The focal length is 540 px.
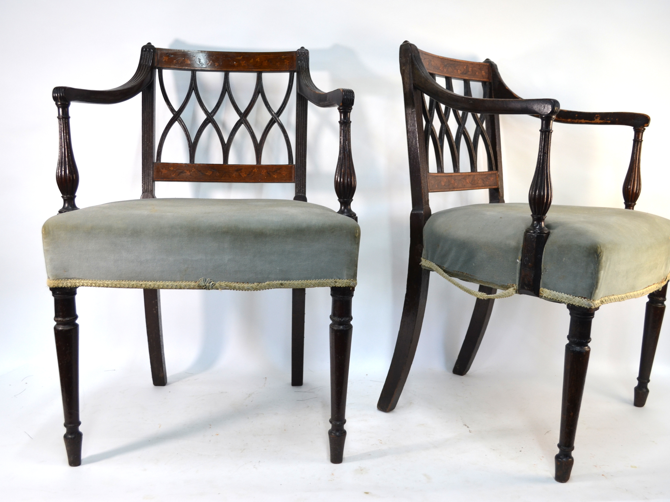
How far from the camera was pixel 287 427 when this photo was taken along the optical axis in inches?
56.6

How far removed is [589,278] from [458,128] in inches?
27.4

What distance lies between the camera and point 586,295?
1018 millimetres

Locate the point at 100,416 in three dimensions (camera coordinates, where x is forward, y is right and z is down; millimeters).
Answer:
(1490, -632, 448)

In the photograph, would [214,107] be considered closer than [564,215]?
No

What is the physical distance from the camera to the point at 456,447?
4.40 ft

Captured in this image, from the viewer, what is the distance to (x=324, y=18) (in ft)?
5.81

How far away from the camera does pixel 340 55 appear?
70.5 inches

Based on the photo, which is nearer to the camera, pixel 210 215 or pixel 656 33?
pixel 210 215

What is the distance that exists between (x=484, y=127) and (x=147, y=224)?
3.53ft

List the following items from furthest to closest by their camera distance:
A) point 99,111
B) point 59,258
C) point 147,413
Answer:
point 99,111 → point 147,413 → point 59,258

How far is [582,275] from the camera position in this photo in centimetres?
101

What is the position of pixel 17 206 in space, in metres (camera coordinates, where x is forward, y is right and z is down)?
(1.81, -1.04, -0.14)

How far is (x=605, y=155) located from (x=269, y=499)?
5.11ft

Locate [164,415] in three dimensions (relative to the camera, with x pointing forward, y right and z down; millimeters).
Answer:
(1501, -465, 451)

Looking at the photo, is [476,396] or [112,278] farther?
[476,396]

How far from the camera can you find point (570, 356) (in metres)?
1.08

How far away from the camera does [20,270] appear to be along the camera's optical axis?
73.0 inches

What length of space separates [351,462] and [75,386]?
25.1 inches

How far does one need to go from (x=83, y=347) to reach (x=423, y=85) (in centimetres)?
142

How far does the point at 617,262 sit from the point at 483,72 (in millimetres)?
844

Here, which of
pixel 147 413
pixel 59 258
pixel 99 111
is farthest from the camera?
pixel 99 111

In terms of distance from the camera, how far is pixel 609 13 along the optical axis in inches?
71.0
